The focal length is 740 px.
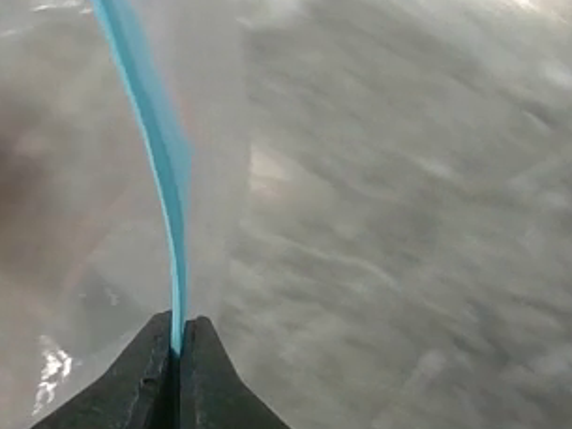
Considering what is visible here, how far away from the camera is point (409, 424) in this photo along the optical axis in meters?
0.263

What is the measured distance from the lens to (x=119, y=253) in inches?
11.71

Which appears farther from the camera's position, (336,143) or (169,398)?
(336,143)

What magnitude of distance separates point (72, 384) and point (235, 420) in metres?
0.245

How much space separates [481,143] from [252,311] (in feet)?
0.337

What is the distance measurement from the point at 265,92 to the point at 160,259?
0.079 meters

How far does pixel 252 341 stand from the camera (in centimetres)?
28.3

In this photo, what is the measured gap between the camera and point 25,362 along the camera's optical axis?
31.7 cm

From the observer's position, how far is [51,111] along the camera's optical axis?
0.974 ft

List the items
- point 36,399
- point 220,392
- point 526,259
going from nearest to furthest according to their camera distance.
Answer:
point 220,392
point 526,259
point 36,399

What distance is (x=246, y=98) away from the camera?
271mm

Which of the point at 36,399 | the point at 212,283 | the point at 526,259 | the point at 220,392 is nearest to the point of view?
the point at 220,392

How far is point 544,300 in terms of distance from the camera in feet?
0.794

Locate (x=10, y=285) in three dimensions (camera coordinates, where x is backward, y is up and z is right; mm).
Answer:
(-313, -31, -121)

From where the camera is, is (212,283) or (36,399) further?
(36,399)

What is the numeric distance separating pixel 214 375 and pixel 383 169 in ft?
0.527

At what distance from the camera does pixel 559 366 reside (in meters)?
0.243

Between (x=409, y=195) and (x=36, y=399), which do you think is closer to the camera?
(x=409, y=195)

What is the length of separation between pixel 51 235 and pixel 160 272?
52 millimetres

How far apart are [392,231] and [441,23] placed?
6.9 cm

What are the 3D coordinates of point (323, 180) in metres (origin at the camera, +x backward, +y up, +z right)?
(-0.264, 0.012, 0.013)

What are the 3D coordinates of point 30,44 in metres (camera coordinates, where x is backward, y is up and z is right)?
(-0.294, 0.070, -0.104)

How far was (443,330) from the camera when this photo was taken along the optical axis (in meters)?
0.255
